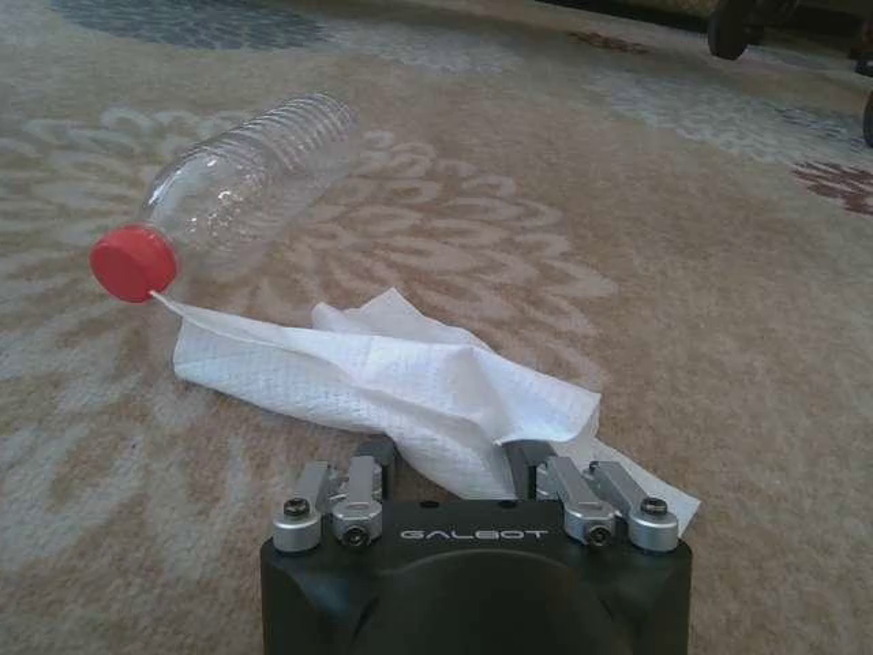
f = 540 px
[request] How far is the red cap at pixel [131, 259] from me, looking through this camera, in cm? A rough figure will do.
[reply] 23 cm
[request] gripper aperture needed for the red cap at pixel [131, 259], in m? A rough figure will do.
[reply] 0.03 m
